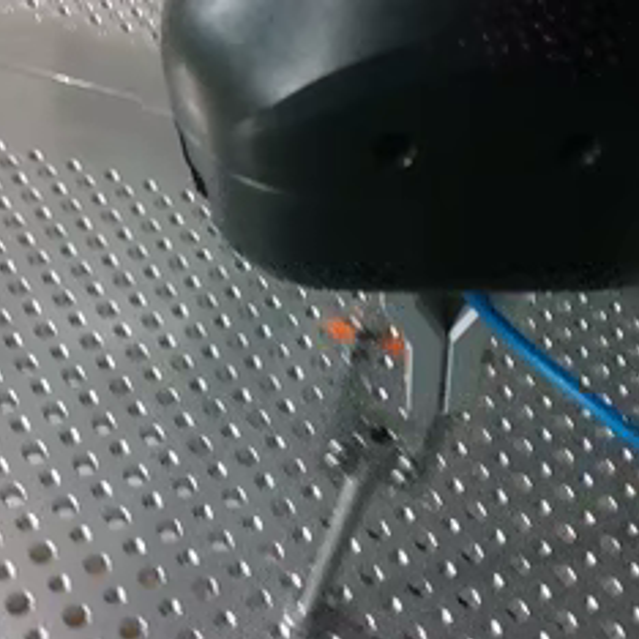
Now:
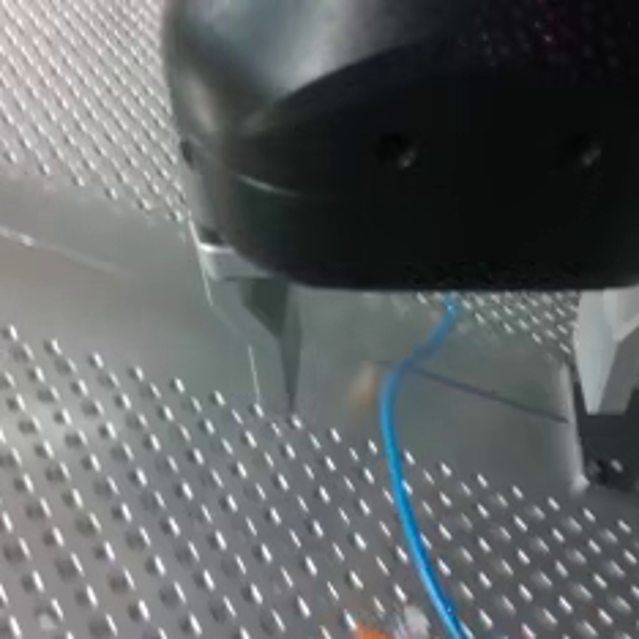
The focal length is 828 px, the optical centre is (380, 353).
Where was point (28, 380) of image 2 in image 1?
[91, 205]
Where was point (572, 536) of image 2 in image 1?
[597, 325]
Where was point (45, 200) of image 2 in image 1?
[95, 47]
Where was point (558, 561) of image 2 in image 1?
[582, 345]
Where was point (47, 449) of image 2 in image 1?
[111, 260]
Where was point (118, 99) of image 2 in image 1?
out of view
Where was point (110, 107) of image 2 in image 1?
out of view
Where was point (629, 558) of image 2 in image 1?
out of view
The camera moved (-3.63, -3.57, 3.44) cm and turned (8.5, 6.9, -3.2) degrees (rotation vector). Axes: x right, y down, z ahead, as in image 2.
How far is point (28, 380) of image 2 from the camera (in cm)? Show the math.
Same point in image 1: (91, 205)
Lens distortion: small
Without the rotation = (91, 205) rotated by (-8.5, -6.9, 3.2) degrees = (-14, 306)
Shift in y = 306 − 380 = -74 px
Pixels from centre = 306 − 353 = -47 px
Depth = (focal length × move down − pixels from centre × move ahead) ÷ shift = (828 × (-3.57) − (-47) × 3.44) ÷ (-74) = (-2955.96 − (-161.68)) ÷ (-74) = -2794.28 ÷ (-74) = 37.8 cm
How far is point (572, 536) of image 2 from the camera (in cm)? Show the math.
Same point in image 1: (597, 325)
Lens distortion: small
Without the rotation = (597, 325) rotated by (-8.5, -6.9, 3.2) degrees = (492, 457)
Shift in x = 492 − 572 = -80 px
Pixels from centre = 492 − 380 = 112 px
Depth = (focal length × move right − pixels from centre × move ahead) ÷ shift = (828 × (-3.63) − 112 × 3.44) ÷ (-80) = (-3005.64 − 385.28) ÷ (-80) = -3390.92 ÷ (-80) = 42.4 cm
